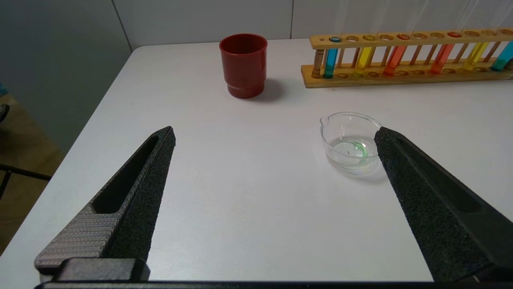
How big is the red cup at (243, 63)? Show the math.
Physical size ≈ 11.6 cm
Edge pixels: (243, 33), (243, 98)
Size in pixels = 98 − 33 = 65 px
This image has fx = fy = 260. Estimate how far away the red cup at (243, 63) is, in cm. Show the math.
Depth = focal length × physical size / size in pixels = 260 × 11.6 / 65 = 46.4 cm
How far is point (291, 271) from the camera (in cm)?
26.7
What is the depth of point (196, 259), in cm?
28.0
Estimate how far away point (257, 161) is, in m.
0.370
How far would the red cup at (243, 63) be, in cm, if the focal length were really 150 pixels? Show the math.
Depth = focal length × physical size / size in pixels = 150 × 11.6 / 65 = 26.8 cm
